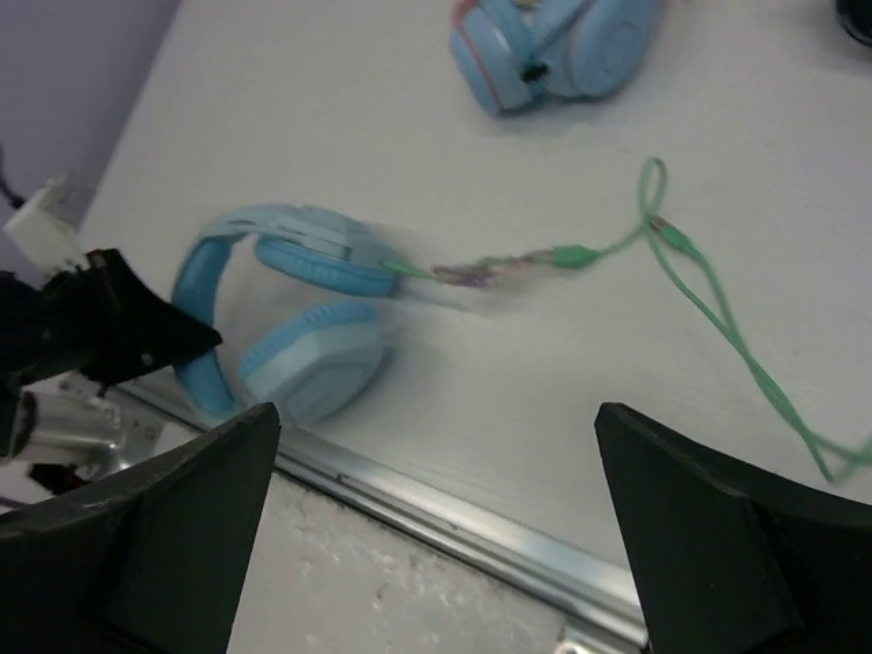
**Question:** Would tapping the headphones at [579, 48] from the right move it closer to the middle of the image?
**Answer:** Yes.

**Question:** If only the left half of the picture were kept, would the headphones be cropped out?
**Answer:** Yes.

